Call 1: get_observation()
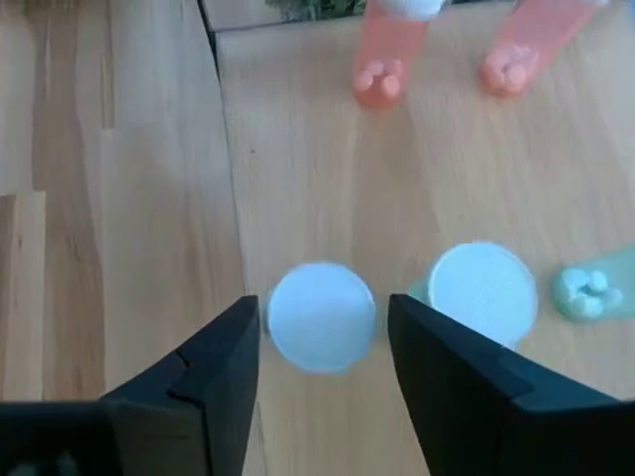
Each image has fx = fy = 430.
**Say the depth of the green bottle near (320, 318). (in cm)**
10.2

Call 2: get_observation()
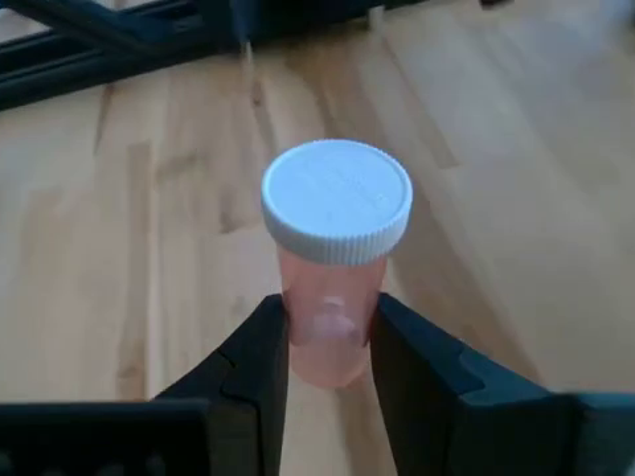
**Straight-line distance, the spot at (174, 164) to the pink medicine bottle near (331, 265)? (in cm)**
24.1

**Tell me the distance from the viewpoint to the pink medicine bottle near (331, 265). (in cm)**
7.3

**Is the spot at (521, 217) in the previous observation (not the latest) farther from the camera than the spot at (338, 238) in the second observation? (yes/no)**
Yes.

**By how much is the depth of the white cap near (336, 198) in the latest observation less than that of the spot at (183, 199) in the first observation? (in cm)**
25.6

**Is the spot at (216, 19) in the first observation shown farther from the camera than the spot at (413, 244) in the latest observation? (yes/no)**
Yes.

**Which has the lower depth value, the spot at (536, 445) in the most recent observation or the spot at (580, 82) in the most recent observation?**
spot at (536, 445) in the most recent observation

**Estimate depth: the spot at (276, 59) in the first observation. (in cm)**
19.4

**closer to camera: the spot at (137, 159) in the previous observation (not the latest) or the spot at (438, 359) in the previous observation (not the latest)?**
spot at (438, 359) in the previous observation (not the latest)

